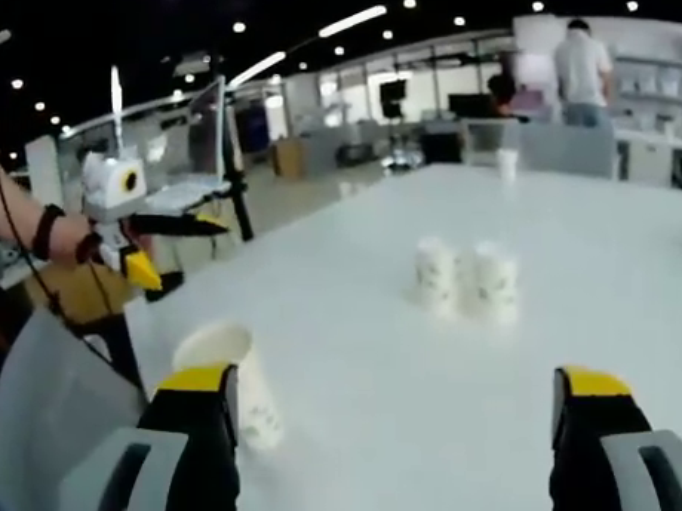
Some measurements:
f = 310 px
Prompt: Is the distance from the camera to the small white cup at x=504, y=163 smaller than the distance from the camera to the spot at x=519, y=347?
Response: no

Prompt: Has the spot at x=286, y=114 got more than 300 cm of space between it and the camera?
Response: yes

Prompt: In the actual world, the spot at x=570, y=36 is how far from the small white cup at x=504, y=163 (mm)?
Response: approx. 1771 mm

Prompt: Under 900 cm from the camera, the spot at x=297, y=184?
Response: yes

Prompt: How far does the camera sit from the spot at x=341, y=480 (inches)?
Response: approx. 8.1 in

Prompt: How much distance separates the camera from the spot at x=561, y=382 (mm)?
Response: approx. 83 mm

